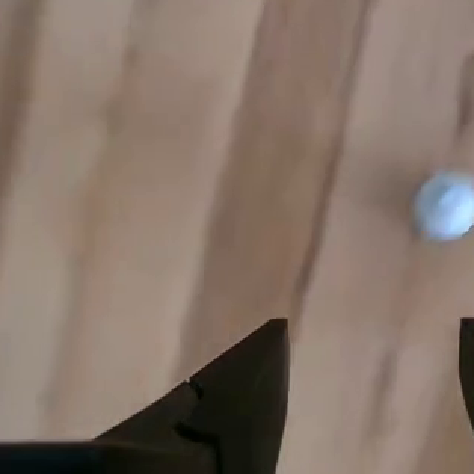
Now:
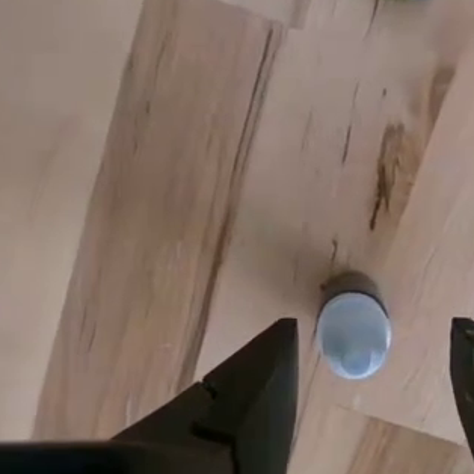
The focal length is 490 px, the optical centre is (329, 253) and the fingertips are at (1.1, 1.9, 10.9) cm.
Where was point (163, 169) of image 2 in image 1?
[285, 108]
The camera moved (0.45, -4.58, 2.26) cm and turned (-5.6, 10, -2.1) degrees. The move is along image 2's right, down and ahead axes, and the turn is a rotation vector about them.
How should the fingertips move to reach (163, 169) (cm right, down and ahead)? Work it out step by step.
Match in image 1: (285, 108)
Lens distortion: small
With the camera's turn undone = (285, 108) rotated by (5.6, -10, 2.1) degrees = (200, 45)
Disparity in y = 45 - 169 = -124 px
Pixels from centre = 45 - 253 = -208 px
Depth = (focal length · move down - pixels from centre · move ahead) / disparity = (490 · (-4.58) - (-208) · 2.26) / (-124) = (-2244.2 - (-470.08)) / (-124) = -1774.12 / (-124) = 14.3 cm
Right of the camera = (x - centre x) · depth / focal length = (163 - 329) · 14.3 / 490 = -4.8 cm
Down from the camera = (y - centre y) · depth / focal length = (169 - 253) · 14.3 / 490 = -2.5 cm
From the fingertips = (right, down, depth) - fingertips = (-4.8, -2.5, 14.3) - (1.1, 1.9, 10.9) = (-5.9, -4.4, 3.4) cm
Is that point where the fingertips would close? no
